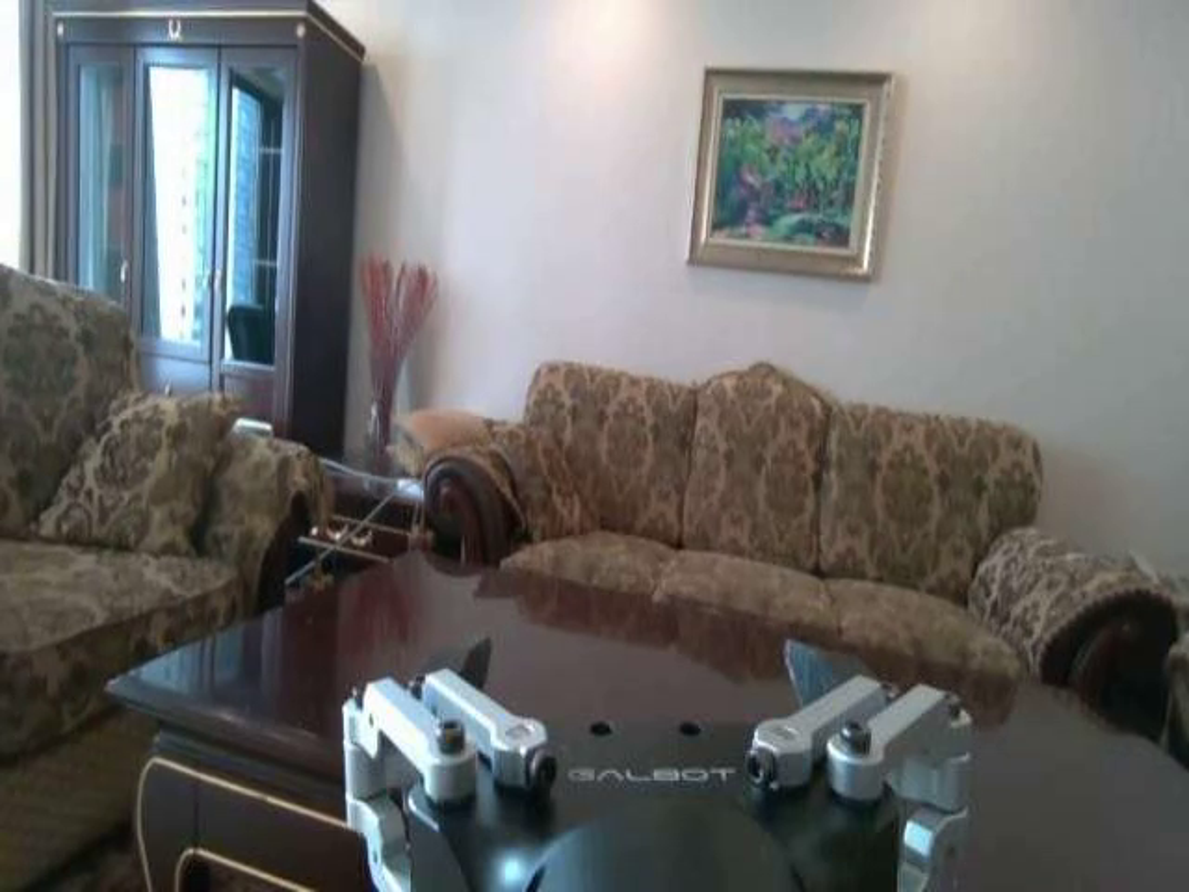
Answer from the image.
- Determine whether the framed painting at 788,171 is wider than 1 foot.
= Yes.
